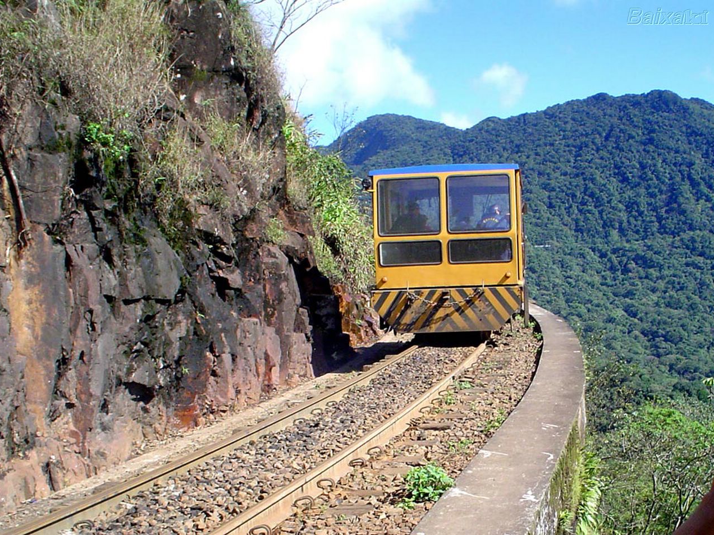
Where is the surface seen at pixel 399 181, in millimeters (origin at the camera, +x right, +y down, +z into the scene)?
(713, -1450, 12289)

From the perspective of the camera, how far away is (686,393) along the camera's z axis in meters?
22.3

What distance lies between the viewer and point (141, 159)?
7.98 metres

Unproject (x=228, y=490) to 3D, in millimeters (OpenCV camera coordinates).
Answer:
(-929, 1613, 5266)

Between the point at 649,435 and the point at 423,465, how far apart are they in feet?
28.6

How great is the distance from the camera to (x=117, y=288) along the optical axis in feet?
23.0

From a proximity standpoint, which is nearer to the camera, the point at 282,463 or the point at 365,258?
the point at 282,463

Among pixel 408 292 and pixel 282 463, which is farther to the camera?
pixel 408 292

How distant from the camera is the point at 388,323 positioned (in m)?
12.2

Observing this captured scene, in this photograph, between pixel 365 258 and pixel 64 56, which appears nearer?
pixel 64 56

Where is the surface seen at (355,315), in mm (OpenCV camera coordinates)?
(-42, 1023, 15578)

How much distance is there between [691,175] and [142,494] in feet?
193

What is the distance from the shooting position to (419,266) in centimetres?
1227

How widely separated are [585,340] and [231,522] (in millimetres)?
16621

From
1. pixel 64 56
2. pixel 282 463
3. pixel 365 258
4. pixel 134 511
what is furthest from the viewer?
pixel 365 258

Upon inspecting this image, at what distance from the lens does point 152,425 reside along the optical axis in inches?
292

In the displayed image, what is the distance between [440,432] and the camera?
22.1ft

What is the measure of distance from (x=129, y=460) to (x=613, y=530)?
490 centimetres

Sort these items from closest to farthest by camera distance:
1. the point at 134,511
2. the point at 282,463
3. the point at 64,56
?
the point at 134,511 → the point at 282,463 → the point at 64,56

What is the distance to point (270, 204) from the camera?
37.9 ft

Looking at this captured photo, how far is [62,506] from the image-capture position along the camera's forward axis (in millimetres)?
5252

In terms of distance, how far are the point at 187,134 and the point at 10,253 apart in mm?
3526

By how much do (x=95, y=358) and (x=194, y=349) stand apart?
176 cm
